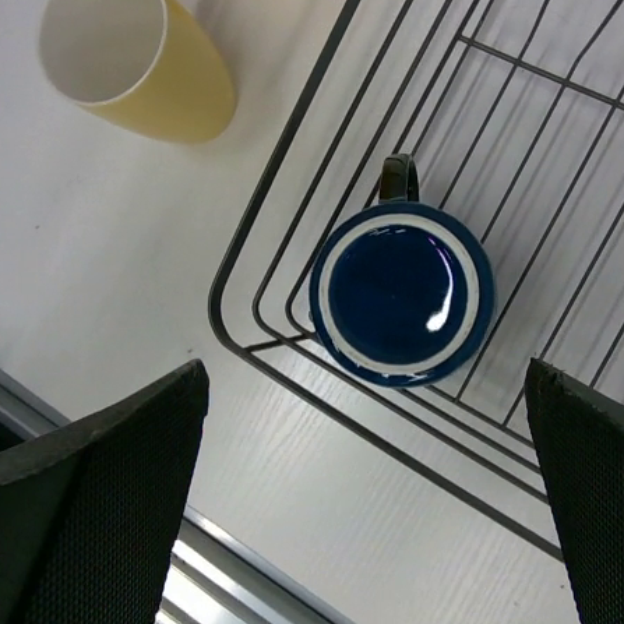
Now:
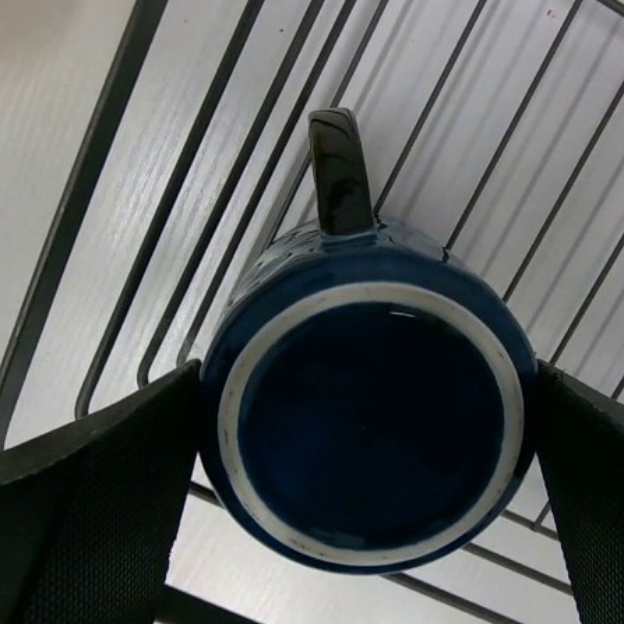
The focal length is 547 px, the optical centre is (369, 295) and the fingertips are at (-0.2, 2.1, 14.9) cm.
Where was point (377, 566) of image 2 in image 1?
[397, 375]
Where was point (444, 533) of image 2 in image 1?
[434, 357]
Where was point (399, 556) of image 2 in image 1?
[409, 369]
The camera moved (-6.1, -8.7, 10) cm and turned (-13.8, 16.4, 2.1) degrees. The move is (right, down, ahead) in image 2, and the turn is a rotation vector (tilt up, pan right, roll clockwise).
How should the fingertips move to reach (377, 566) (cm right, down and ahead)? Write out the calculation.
Match in image 1: (397, 375)
Lens distortion: small
Without the rotation = (397, 375) rotated by (13.8, -16.4, -2.1) degrees = (238, 244)
Shift in y = 244 − 566 = -322 px
Pixels from centre = 244 − 295 = -51 px
Depth = (focal length × move down − pixels from centre × move ahead) / shift = (547 × (-8.7) − (-51) × 10) / (-322) = (-4758.9 − (-510)) / (-322) = -4248.9 / (-322) = 13.2 cm
Right of the camera = (x − centre x) × depth / focal length = (377 − 369) × 13.2 / 547 = 0.2 cm
Down from the camera = (y − centre y) × depth / focal length = (566 − 295) × 13.2 / 547 = 6.5 cm
Offset = (right, down, depth) − fingertips = (0.2, 6.5, 13.2) − (-0.2, 2.1, 14.9) = (0.4, 4.4, -1.7) cm
If I closed now, would that point be between the fingertips? maybe
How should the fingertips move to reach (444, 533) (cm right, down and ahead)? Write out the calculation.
Match in image 1: (434, 357)
Lens distortion: small
Without the rotation = (434, 357) rotated by (13.8, -16.4, -2.1) degrees = (275, 224)
Shift in y = 224 − 533 = -309 px
Pixels from centre = 224 − 295 = -71 px
Depth = (focal length × move down − pixels from centre × move ahead) / shift = (547 × (-8.7) − (-71) × 10) / (-309) = (-4758.9 − (-710)) / (-309) = -4048.9 / (-309) = 13.1 cm
Right of the camera = (x − centre x) × depth / focal length = (444 − 369) × 13.1 / 547 = 1.8 cm
Down from the camera = (y − centre y) × depth / focal length = (533 − 295) × 13.1 / 547 = 5.7 cm
Offset = (right, down, depth) − fingertips = (1.8, 5.7, 13.1) − (-0.2, 2.1, 14.9) = (2.0, 3.6, -1.8) cm
If I closed now, would that point be between the fingertips? maybe
